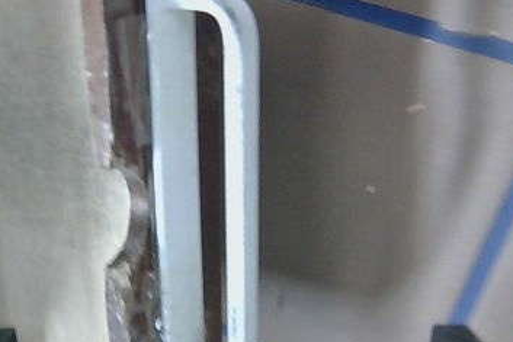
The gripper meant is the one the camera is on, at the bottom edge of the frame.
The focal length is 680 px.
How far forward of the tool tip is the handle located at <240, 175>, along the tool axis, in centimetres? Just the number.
8.7

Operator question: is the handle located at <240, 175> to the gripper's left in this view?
no

